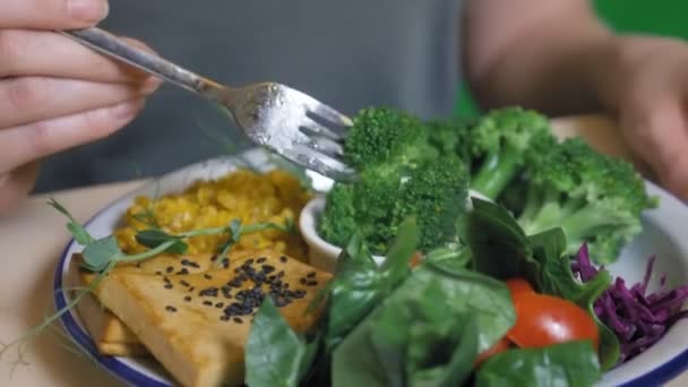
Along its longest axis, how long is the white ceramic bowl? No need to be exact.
8cm
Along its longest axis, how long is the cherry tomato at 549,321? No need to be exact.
3cm
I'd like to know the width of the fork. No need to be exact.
2cm
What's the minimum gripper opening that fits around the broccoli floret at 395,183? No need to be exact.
6cm
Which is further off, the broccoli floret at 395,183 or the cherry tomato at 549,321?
the broccoli floret
